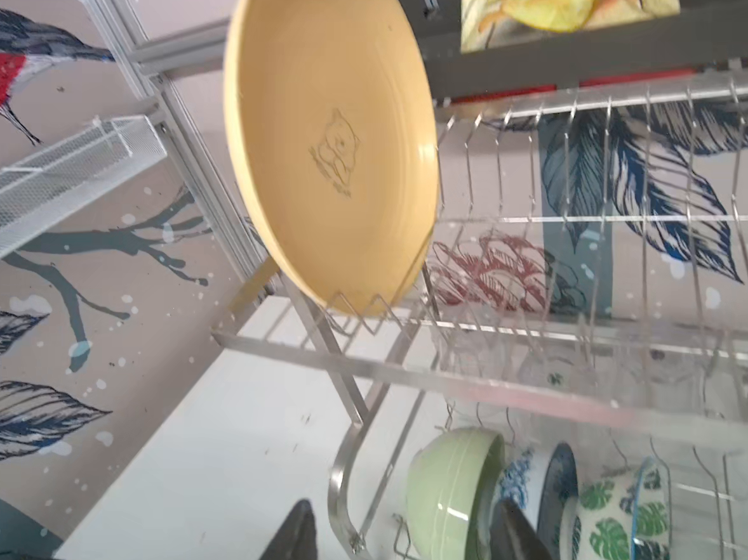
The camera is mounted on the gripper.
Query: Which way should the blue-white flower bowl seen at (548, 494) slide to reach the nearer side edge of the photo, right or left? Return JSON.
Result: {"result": "right"}
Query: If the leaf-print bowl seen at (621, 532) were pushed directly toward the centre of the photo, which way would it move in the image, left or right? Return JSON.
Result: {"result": "left"}
